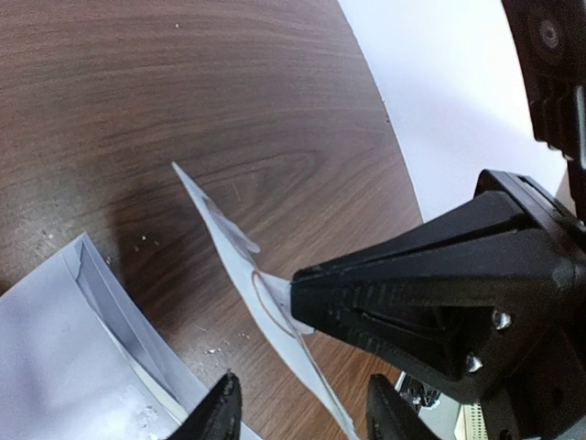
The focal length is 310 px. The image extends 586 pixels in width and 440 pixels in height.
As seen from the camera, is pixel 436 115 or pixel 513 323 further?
pixel 436 115

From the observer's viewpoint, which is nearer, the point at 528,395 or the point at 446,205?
the point at 528,395

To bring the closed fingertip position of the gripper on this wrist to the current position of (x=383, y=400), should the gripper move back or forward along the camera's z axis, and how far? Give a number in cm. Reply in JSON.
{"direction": "back", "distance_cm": 1.9}

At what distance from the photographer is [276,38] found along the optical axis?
257 millimetres

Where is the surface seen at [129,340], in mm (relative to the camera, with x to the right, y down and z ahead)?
(-81, 53, 124)

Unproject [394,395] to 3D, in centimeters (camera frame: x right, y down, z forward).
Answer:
(2.6, 4.6, 7.5)

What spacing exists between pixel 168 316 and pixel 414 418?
4.92 inches

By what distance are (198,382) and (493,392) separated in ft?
0.464

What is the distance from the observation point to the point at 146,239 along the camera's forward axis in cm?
14.1

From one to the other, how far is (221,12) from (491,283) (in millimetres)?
262

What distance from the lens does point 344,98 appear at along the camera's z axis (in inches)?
13.47

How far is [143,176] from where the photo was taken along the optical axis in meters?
0.145

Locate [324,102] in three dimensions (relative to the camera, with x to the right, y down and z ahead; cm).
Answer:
(2.5, -13.2, 30.2)

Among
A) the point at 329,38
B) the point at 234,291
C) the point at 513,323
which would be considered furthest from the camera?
the point at 329,38

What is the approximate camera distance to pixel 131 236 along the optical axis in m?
0.136

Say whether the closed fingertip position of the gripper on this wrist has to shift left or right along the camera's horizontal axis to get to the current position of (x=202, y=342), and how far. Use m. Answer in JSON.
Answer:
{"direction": "left", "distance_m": 0.055}

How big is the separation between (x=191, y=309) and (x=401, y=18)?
512 millimetres

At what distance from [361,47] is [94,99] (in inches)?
17.10

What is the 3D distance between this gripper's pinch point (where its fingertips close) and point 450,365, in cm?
5.0

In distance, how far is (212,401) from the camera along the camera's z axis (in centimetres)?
7.3

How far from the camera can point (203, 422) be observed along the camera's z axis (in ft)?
0.208

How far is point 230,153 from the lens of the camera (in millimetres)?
194

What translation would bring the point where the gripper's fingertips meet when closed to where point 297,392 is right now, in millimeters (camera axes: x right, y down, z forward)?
(-4, 66, 110)

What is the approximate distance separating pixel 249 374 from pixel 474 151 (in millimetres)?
463

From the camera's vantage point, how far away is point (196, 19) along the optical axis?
0.604ft

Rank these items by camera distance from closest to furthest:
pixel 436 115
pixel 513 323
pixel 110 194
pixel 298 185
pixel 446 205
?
1. pixel 513 323
2. pixel 110 194
3. pixel 298 185
4. pixel 436 115
5. pixel 446 205

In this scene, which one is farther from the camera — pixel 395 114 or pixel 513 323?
pixel 395 114
